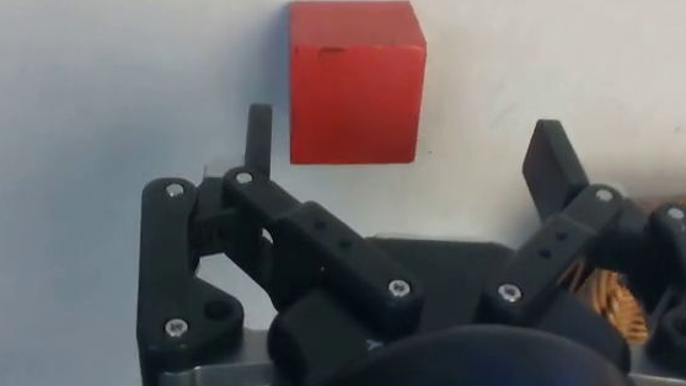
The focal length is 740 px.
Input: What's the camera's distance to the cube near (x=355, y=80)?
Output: around 27.7 centimeters
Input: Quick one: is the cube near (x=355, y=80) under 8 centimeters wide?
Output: yes
